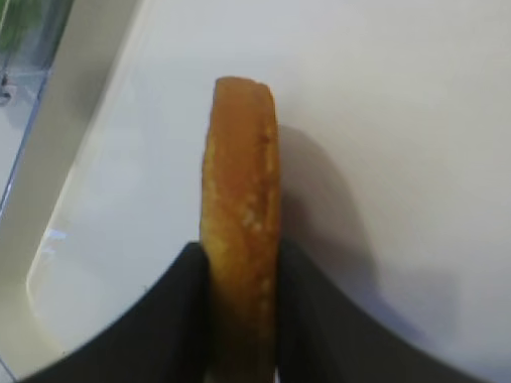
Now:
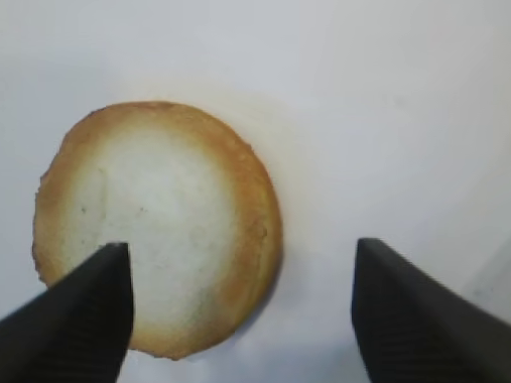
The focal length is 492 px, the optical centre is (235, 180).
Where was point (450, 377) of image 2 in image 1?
on the gripper
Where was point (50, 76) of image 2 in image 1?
[215, 58]
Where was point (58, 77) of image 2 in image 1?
[223, 59]
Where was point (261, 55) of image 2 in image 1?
[462, 14]
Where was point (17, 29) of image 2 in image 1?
[184, 12]
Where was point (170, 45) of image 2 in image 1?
[345, 13]
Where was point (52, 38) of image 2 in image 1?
[217, 18]
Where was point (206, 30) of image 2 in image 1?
out of view
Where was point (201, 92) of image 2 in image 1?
[380, 65]
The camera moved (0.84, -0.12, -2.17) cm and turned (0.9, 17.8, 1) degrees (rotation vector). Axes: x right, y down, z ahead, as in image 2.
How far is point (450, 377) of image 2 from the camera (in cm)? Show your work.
Same point in image 1: it moves with the camera, so can't triangulate
Depth by eye ≈ 7.1 cm
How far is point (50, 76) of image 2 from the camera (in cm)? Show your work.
Same point in image 1: (215, 58)
Lens distortion: small
With the camera's turn undone = (215, 58) rotated by (-0.9, -17.8, -1) degrees = (53, 60)
Parallax in y = 60 − 76 = -16 px
Pixels from centre = 60 − 180 = -120 px
Depth = (focal length × move down − pixels from centre × move ahead) / parallax = (492 × (-0.12) − (-120) × (-2.17)) / (-16) = (-59.04 − 260.4) / (-16) = -319.44 / (-16) = 20.0 cm
